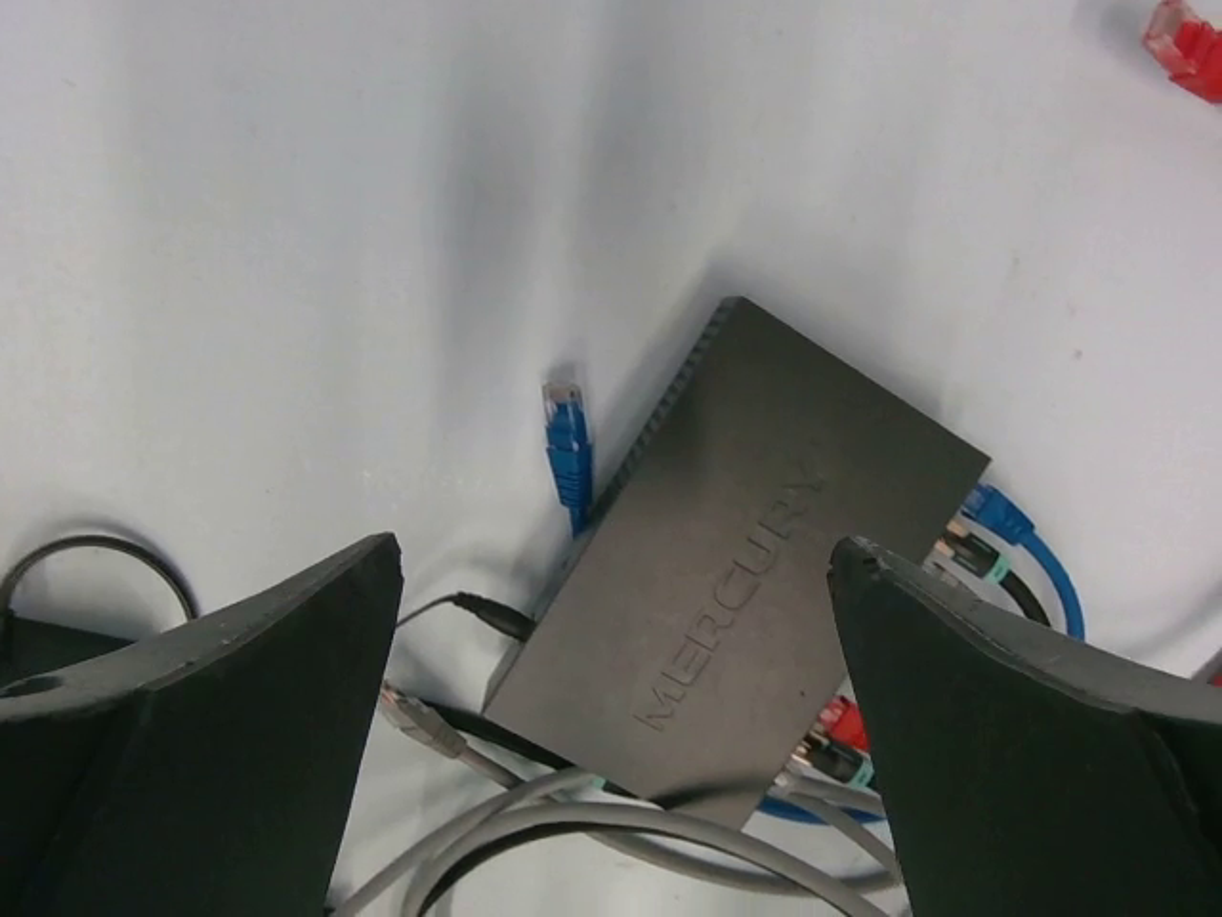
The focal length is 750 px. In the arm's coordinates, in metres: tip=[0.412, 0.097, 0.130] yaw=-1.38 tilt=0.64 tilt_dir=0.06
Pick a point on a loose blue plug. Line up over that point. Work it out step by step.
Loose blue plug: pixel (569, 449)
Spot straight below the gripper: (589, 436)
Error right in the image ≈ -0.006 m
Error up in the image ≈ -0.004 m
Image right, in the arm's axes = (cos(yaw), sin(yaw)) = (cos(-1.38), sin(-1.38)) = (0.190, -0.982)
Image up, in the arm's axes = (-sin(yaw), cos(yaw)) = (0.982, 0.190)
Move = error right × image right + error up × image up = -0.006 × (0.190, -0.982) + (-0.004) × (0.982, 0.190) = (-0.005, 0.005) m
Target = tip + move = (0.412, 0.097) + (-0.005, 0.005) = (0.407, 0.102) m
Length of the move = √((-0.005)² + 0.005²) = 0.007 m
Lined up already (within 0.02 m)? 0.007 < 0.02, so yes
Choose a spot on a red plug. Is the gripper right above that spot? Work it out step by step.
Red plug: pixel (1186, 42)
Spot straight below the gripper: (589, 436)
Error right in the image ≈ 0.173 m
Error up in the image ≈ 0.115 m
Image right, in the arm's axes = (cos(yaw), sin(yaw)) = (cos(-1.38), sin(-1.38)) = (0.190, -0.982)
Image up, in the arm's axes = (-sin(yaw), cos(yaw)) = (0.982, 0.190)
Move = error right × image right + error up × image up = 0.173 × (0.190, -0.982) + 0.115 × (0.982, 0.190) = (0.146, -0.148) m
Target = tip + move = (0.412, 0.097) + (0.146, -0.148) = (0.558, -0.051) m
Length of the move = √(0.146² + (-0.148)²) = 0.208 m
Lined up (within 0.02 m)? 0.208 ≥ 0.02, so no
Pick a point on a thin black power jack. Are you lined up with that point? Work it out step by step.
Thin black power jack: pixel (487, 616)
Spot straight below the gripper: (589, 436)
Error right in the image ≈ -0.035 m
Error up in the image ≈ -0.055 m
Image right, in the arm's axes = (cos(yaw), sin(yaw)) = (cos(-1.38), sin(-1.38)) = (0.190, -0.982)
Image up, in the arm's axes = (-sin(yaw), cos(yaw)) = (0.982, 0.190)
Move = error right × image right + error up × image up = -0.035 × (0.190, -0.982) + (-0.055) × (0.982, 0.190) = (-0.061, 0.024) m
Target = tip + move = (0.412, 0.097) + (-0.061, 0.024) = (0.351, 0.121) m
Length of the move = √((-0.061)² + 0.024²) = 0.066 m
Lined up (within 0.02 m)? 0.066 ≥ 0.02, so no
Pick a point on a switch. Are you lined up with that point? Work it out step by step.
Switch: pixel (764, 545)
Spot straight below the gripper: (589, 436)
Error right in the image ≈ 0.055 m
Error up in the image ≈ -0.032 m
Image right, in the arm's axes = (cos(yaw), sin(yaw)) = (cos(-1.38), sin(-1.38)) = (0.190, -0.982)
Image up, in the arm's axes = (-sin(yaw), cos(yaw)) = (0.982, 0.190)
Move = error right × image right + error up × image up = 0.055 × (0.190, -0.982) + (-0.032) × (0.982, 0.190) = (-0.021, -0.060) m
Target = tip + move = (0.412, 0.097) + (-0.021, -0.060) = (0.391, 0.037) m
Length of the move = √((-0.021)² + (-0.060)²) = 0.064 m
Lined up (within 0.02 m)? 0.064 ≥ 0.02, so no
